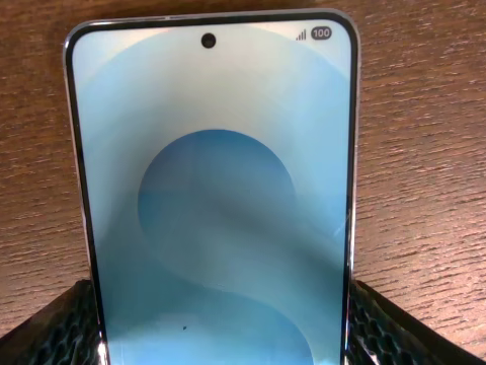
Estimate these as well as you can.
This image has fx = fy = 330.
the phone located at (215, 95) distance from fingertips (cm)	5.7
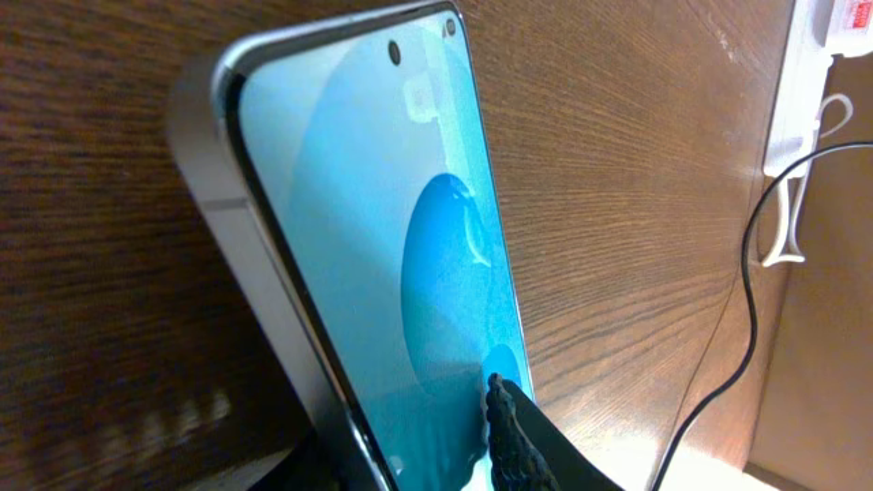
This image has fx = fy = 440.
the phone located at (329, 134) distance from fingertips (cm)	6.3
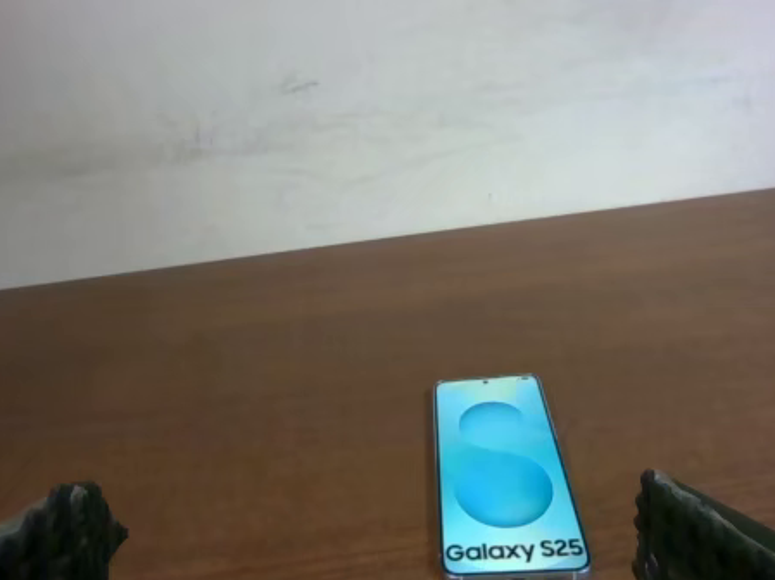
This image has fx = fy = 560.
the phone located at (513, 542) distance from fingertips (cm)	20.3
